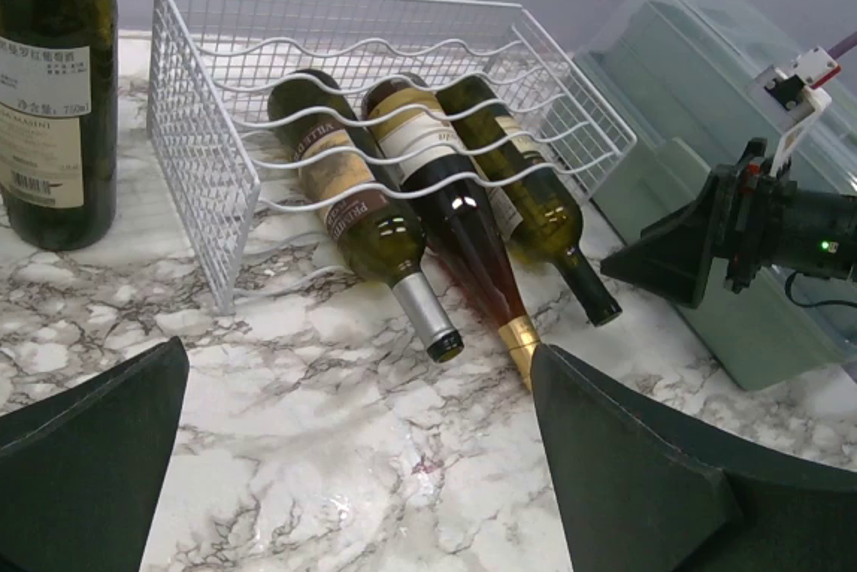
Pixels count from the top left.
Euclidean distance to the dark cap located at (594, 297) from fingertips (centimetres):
43.3
